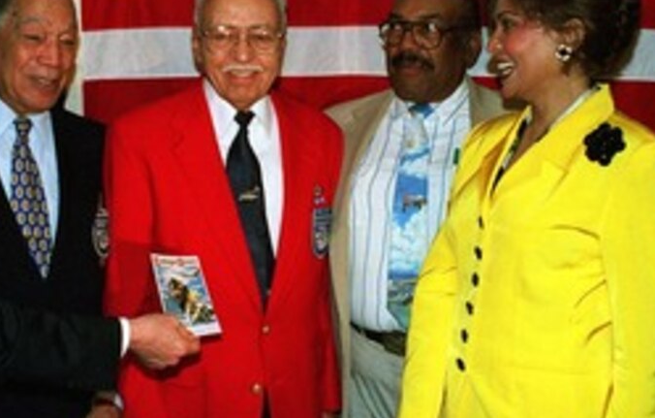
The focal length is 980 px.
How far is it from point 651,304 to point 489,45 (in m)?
0.67

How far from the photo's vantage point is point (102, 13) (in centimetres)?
335

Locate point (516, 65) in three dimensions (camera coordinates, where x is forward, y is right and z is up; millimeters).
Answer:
(2175, 414, 315)

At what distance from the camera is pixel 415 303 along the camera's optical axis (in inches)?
93.6

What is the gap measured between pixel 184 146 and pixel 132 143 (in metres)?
0.13

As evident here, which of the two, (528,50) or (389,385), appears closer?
(528,50)

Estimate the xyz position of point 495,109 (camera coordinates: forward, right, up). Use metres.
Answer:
(2.93, 0.49, 0.30)

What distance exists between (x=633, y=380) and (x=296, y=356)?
0.84 metres

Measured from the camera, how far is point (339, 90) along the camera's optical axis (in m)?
3.38

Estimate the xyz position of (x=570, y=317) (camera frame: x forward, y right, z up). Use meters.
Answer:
(2.05, 0.49, -0.22)

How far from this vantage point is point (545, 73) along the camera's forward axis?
2156 millimetres

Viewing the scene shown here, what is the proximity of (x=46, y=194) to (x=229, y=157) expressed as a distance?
51 centimetres

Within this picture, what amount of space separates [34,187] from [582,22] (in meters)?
1.41

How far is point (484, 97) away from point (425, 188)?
1.29 ft

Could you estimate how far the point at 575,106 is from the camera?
7.08 ft

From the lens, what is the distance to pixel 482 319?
2.16m

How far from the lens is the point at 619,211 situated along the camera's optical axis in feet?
6.49

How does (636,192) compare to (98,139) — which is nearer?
(636,192)

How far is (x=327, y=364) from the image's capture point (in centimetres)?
268

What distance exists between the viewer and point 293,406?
2486mm

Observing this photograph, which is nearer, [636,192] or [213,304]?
[636,192]
